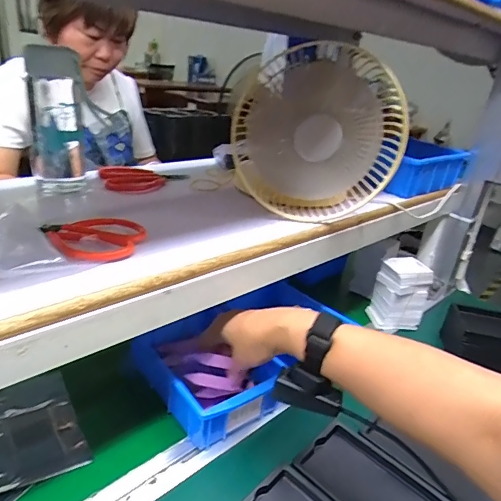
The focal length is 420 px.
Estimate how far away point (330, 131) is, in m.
0.47
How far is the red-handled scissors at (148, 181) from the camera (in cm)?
58.9
